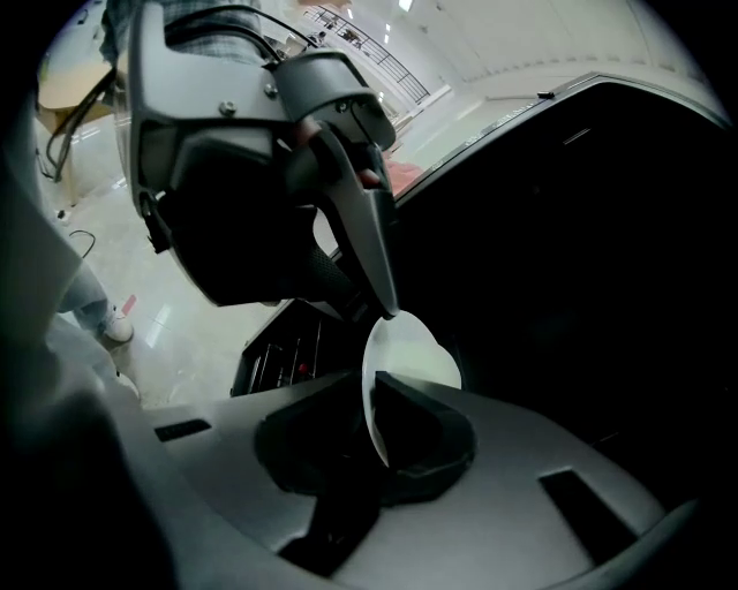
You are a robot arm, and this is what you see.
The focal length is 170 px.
What's the camera's distance to point (x=284, y=310)? Measure in centimetres. Round it. -> 28 cm
which is nearer, point (x=439, y=165) or point (x=230, y=353) -> Point (x=439, y=165)
Depth of point (x=334, y=188) from the viewer? Measure in centimetres. Round it. -> 9 cm
How far back from the lens is point (x=333, y=279)? Measure in centimetres. Round it. -> 13 cm
I want to know how far point (x=333, y=279) is from point (x=284, y=310). Measure in centimetres. Round it. -> 19 cm
